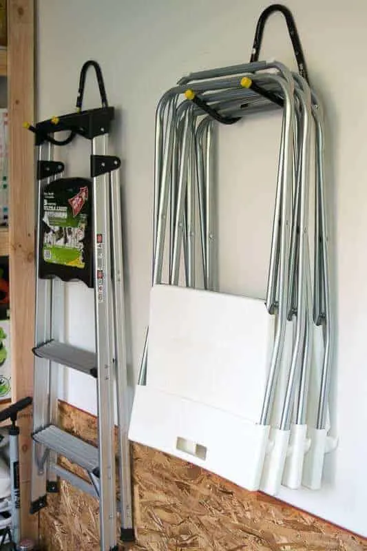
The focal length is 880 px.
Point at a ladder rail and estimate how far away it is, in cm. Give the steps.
Position in the image: (122, 355)
Endpoints: (113, 170), (124, 539)
Apparent span = sqrt((124 - 113)^2 + (539 - 170)^2) = 369 px
Real span ≈ 123.1 cm
Depth = focal length * real span / apparent span = 880 * 123.1 / 369 = 293.6 cm
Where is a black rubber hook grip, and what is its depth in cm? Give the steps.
Position in the image: (98, 82)
Endpoints: (79, 110), (91, 59)
Apparent span = sqrt((91 - 79)^2 + (110 - 59)^2) = 52 px
Real span ≈ 17.6 cm
Depth = focal length * real span / apparent span = 880 * 17.6 / 52 = 297.8 cm
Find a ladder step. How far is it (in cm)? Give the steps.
Position in the image: (69, 448)
Endpoints: (38, 430), (98, 464)
Apparent span = sqrt((98 - 38)^2 + (464 - 430)^2) = 69 px
Real span ≈ 24.6 cm
Depth = focal length * real span / apparent span = 880 * 24.6 / 69 = 313.7 cm
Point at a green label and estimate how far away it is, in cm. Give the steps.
Position in the image: (65, 225)
Endpoints: (63, 265), (67, 186)
Apparent span = sqrt((67 - 63)^2 + (265 - 186)^2) = 79 px
Real span ≈ 27.1 cm
Depth = focal length * real span / apparent span = 880 * 27.1 / 79 = 301.9 cm
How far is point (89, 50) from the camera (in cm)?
298.7
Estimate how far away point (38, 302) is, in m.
3.17
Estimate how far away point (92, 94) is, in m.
3.00
